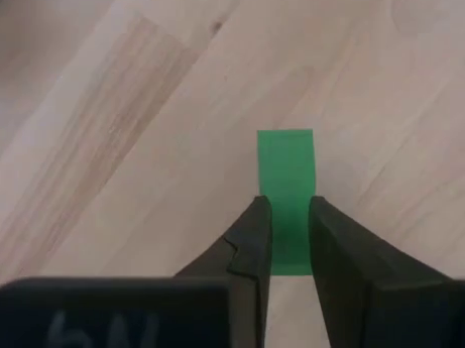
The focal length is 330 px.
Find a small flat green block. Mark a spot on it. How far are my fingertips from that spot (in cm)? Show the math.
Where the fingertips would meet: at (287, 219), depth ≈ 10.9 cm
Small flat green block: at (285, 161), depth ≈ 11.3 cm
Ahead = object depth - fingertip depth = 11.3 - 10.9 = 0.4 cm
Right of the fingertips ≈ 0.0 cm
Down from the fingertips ≈ -1.9 cm
Distance = √(ahead² + right² + down²) = √(0.4² + 0.0² + (-1.9)²) = 1.9 cm
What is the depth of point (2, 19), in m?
0.149
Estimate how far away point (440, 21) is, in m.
0.141
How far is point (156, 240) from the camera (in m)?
0.143
